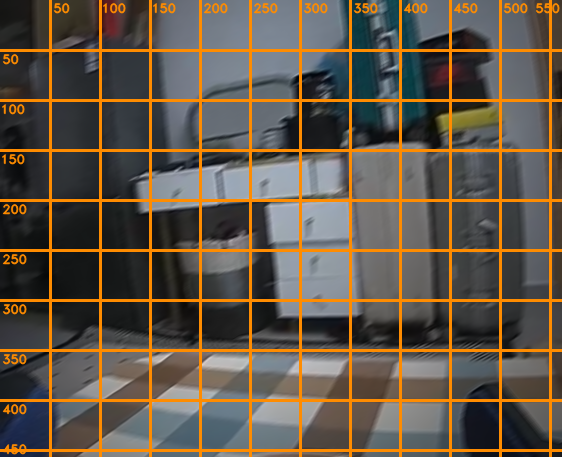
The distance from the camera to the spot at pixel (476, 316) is 1.79 meters.
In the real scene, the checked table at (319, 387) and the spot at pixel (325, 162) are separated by 1.54 meters, point to point.
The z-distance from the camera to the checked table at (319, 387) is 0.52 meters.
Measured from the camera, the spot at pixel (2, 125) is 2.45 meters away.
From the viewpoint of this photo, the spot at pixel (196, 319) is 2.22 meters away.
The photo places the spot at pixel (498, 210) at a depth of 1.74 meters.
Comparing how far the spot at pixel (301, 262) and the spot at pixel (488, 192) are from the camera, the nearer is the spot at pixel (488, 192).
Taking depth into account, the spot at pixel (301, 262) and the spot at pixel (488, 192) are 0.79 meters apart.
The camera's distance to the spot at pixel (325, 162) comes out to 2.00 meters.
